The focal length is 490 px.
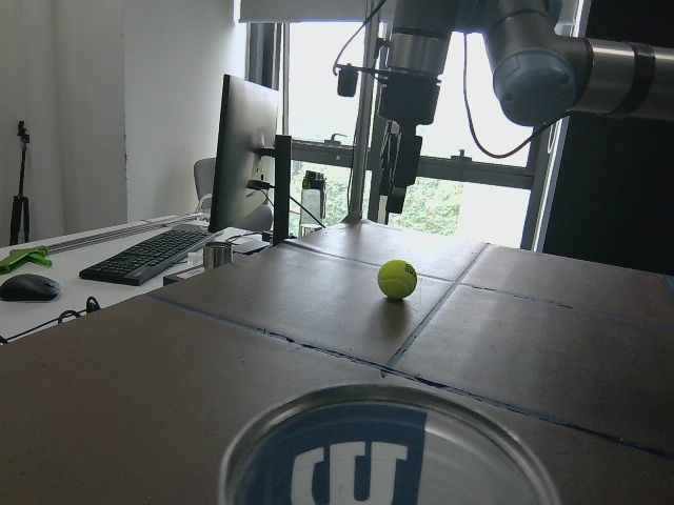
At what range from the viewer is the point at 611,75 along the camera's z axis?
54.3 cm

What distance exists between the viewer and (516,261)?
1.15 m

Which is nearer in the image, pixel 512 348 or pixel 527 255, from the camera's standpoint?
pixel 512 348

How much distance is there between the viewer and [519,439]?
48.1 centimetres

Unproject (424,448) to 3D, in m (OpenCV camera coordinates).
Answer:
(0.081, 0.180, 0.455)

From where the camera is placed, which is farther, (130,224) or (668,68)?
(130,224)

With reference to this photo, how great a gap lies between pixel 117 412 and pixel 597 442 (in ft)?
1.54

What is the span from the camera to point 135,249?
124.1 centimetres

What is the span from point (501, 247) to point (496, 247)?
17 mm

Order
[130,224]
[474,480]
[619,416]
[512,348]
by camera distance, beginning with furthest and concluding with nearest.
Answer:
[130,224] → [512,348] → [619,416] → [474,480]

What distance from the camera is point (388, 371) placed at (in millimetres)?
590

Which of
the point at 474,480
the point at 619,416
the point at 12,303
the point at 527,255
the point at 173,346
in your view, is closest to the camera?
the point at 474,480

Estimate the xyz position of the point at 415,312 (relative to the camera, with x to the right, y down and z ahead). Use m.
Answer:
(0.124, 0.092, 0.782)

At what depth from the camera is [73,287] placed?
3.330 feet

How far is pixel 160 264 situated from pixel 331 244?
40.3 centimetres

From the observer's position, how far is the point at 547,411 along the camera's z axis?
0.53 metres

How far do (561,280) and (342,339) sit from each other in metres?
0.60

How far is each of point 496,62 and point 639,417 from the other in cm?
42.5

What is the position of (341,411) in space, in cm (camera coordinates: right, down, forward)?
(0.4, 16.0, 50.1)

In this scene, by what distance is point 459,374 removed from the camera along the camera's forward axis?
0.60 meters

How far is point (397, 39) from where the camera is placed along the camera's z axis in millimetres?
602

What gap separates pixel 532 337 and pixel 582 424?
0.22 metres

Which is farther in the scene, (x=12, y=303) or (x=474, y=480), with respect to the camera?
(x=12, y=303)
